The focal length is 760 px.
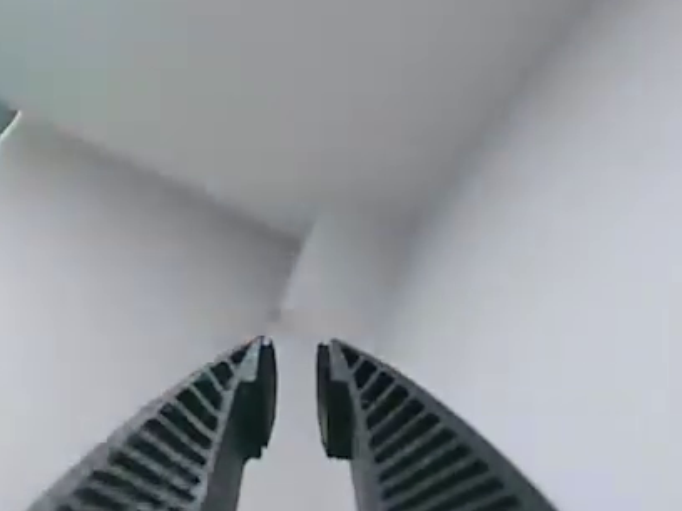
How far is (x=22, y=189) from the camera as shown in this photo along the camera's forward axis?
57.40 inches

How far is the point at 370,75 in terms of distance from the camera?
3.845ft

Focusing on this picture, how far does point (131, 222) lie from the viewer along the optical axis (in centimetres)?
150.5

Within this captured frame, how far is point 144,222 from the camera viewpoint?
1515mm

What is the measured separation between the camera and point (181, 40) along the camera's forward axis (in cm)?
122.0

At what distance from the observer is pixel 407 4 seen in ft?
3.436

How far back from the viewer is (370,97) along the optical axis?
121.3 cm

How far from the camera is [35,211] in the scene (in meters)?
1.449

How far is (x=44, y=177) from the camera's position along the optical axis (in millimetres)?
1482
